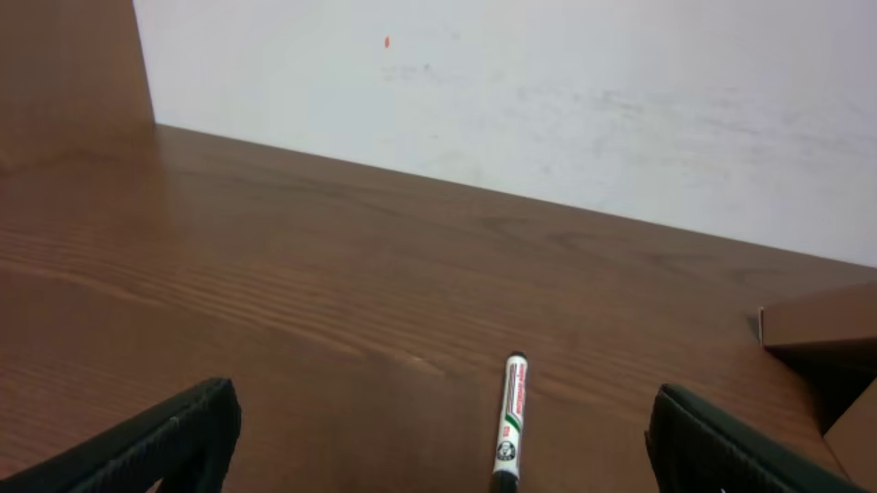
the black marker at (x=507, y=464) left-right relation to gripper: right
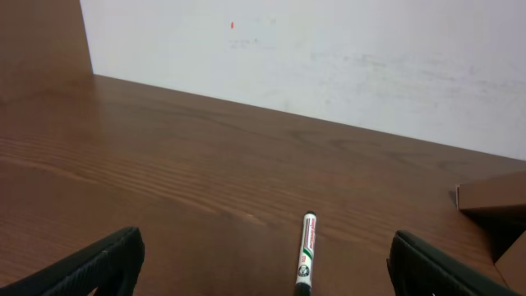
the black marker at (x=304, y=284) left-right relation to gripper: right
